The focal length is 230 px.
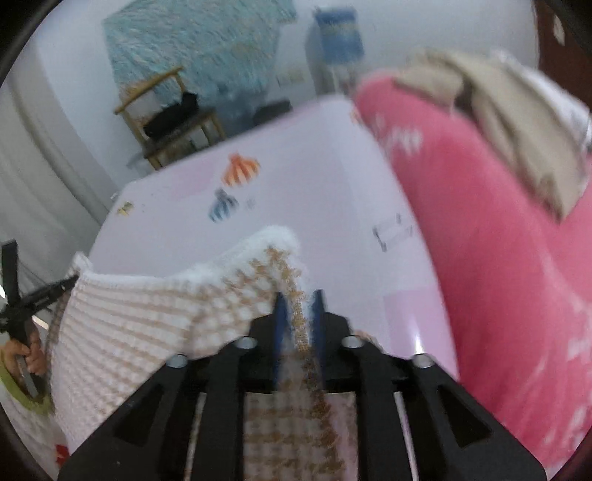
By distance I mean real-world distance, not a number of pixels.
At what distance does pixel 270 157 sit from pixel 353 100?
0.551ft

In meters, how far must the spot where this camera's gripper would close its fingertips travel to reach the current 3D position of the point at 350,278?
0.040

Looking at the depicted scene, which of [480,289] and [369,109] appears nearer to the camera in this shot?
[480,289]

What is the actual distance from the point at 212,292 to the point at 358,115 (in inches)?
11.00

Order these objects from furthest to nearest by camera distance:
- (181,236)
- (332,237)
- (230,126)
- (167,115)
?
(230,126) > (167,115) > (181,236) > (332,237)

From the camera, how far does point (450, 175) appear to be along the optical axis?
146 mm

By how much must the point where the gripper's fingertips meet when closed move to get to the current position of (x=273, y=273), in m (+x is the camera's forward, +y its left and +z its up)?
(0.006, 0.016, 0.019)

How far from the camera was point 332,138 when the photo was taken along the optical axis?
24.4cm

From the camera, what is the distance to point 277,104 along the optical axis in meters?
1.284

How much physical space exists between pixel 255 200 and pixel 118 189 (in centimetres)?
162.4

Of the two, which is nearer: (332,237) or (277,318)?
(277,318)

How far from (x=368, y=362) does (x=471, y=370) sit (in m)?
0.092

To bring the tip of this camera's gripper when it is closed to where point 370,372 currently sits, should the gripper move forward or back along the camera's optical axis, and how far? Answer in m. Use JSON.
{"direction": "back", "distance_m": 0.070}

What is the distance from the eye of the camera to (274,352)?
73 millimetres

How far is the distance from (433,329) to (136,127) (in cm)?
160.4

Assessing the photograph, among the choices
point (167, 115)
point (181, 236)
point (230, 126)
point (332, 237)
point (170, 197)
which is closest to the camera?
point (332, 237)

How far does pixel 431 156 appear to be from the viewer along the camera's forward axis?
164mm

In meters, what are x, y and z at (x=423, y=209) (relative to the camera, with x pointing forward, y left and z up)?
(0.156, -0.099, 0.027)

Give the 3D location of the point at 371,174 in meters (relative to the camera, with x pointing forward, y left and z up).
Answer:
(0.196, -0.069, 0.065)

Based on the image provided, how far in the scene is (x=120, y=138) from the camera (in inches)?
45.38

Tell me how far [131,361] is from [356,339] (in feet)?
0.567

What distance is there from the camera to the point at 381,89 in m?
0.252

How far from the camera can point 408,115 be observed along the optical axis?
200 mm

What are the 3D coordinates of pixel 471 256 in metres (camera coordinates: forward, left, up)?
(0.116, -0.114, -0.008)

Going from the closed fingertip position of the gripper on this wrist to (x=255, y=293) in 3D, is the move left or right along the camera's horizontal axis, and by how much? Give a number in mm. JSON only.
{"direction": "left", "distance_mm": 27}

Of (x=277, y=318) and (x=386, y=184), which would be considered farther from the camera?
(x=386, y=184)

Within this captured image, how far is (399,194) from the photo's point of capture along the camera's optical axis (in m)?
0.177
